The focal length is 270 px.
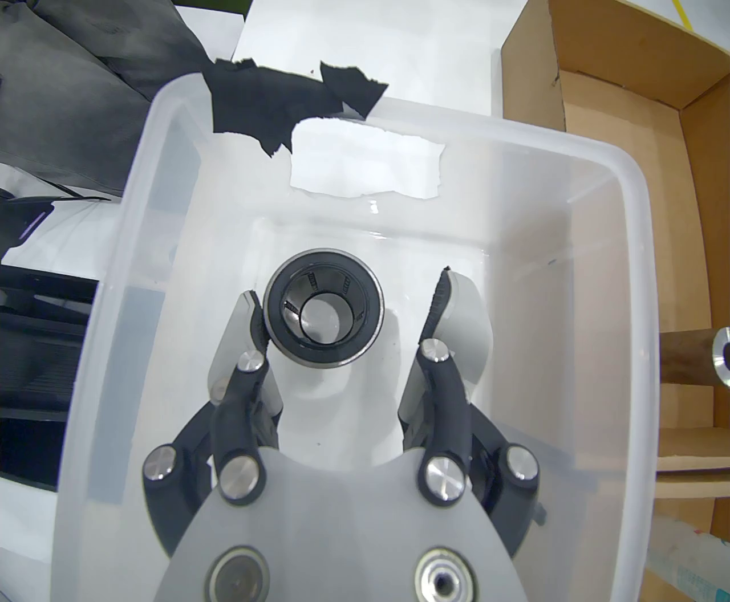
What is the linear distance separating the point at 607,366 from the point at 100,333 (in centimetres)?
18.3

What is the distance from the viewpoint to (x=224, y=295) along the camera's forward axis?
18.1 centimetres

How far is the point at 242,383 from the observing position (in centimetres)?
8.2

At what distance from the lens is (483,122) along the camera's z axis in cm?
10.3

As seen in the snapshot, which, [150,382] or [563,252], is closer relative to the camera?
[563,252]

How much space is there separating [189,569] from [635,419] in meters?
0.138

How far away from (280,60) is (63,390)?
592 mm

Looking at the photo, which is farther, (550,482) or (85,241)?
(85,241)

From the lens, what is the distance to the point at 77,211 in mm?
421

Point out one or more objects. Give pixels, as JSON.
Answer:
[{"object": "black linear bearing", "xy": [325, 280]}, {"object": "clear plastic bin", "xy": [599, 342]}]

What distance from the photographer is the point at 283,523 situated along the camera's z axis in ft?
0.166

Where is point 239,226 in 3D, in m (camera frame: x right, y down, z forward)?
(-0.081, -0.044, 0.189)

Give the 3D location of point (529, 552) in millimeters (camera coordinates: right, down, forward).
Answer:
(86, 128, 120)

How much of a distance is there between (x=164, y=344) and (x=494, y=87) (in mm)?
327

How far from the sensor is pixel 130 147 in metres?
0.378

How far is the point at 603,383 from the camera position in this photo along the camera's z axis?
4.03 inches

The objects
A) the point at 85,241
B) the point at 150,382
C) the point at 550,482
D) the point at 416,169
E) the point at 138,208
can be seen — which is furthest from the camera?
the point at 85,241

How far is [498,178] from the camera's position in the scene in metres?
0.127
